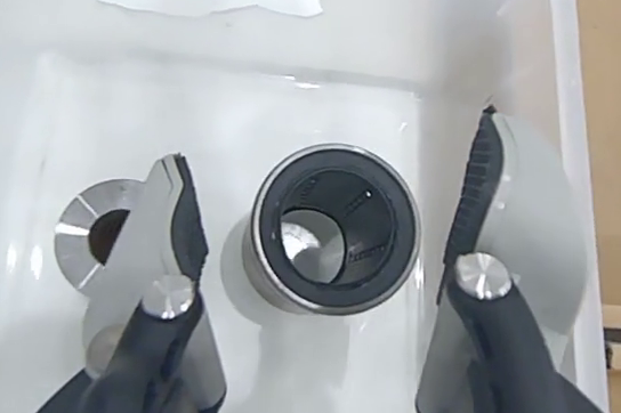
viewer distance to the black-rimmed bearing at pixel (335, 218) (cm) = 18.8
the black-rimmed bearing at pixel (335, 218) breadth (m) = 0.050
